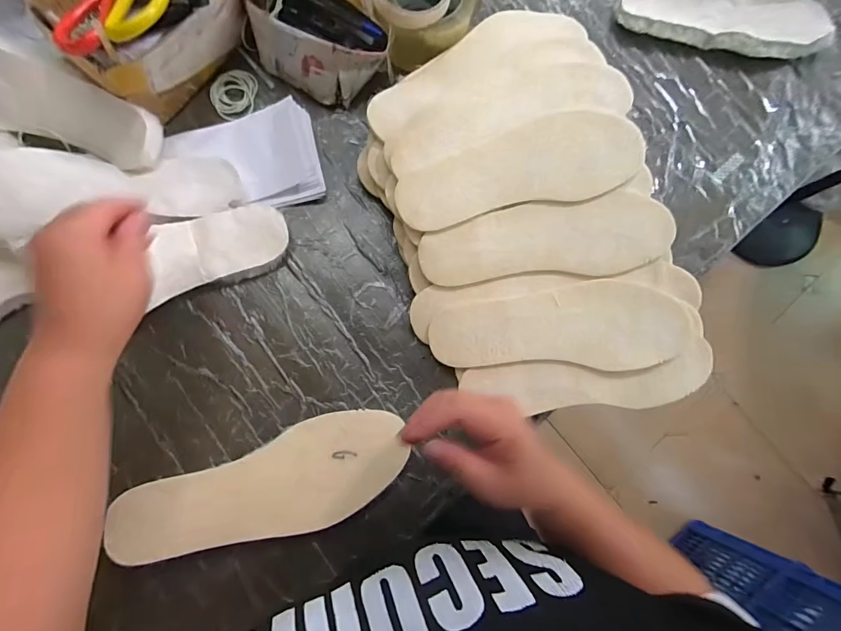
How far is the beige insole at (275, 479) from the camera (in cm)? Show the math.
Opposite edges: (107, 556), (402, 440)
Physical size ≈ 29.3 cm
Size in pixels = √((402 - 107)² + (556 - 440)²) = 317 px
Focal length ≈ 410 px
Depth = focal length × physical size / size in pixels = 410 × 29.3 / 317 = 37.9 cm
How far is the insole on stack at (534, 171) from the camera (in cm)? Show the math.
Opposite edges: (394, 193), (644, 141)
Physical size ≈ 26.3 cm
Size in pixels = √((644 - 394)² + (193 - 141)²) = 255 px
Depth = focal length × physical size / size in pixels = 410 × 26.3 / 255 = 42.3 cm
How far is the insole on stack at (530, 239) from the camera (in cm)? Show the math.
Opposite edges: (418, 260), (675, 224)
Physical size ≈ 27.3 cm
Size in pixels = √((675 - 418)² + (260 - 224)²) = 260 px
Depth = focal length × physical size / size in pixels = 410 × 27.3 / 260 = 43.0 cm
